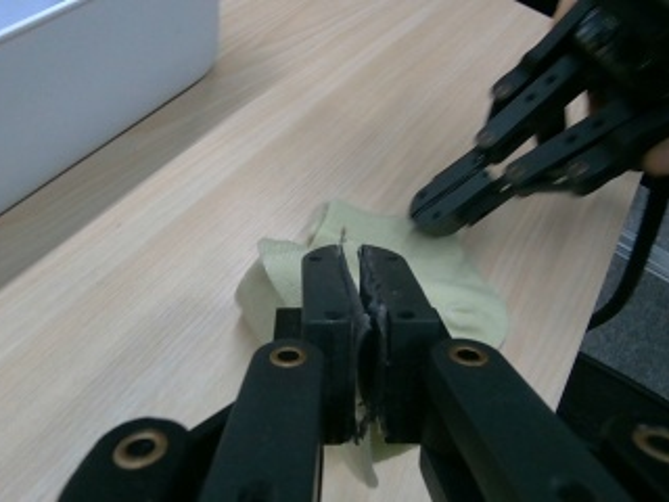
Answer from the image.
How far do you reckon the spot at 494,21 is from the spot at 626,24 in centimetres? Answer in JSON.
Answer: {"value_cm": 25.1}
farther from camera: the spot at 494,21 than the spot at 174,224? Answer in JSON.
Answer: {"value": true}
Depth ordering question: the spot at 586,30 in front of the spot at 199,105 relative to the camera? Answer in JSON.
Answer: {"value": true}
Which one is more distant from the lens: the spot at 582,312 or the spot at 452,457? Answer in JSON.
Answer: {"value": "spot at 582,312"}
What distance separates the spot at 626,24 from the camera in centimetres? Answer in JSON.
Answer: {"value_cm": 16.2}
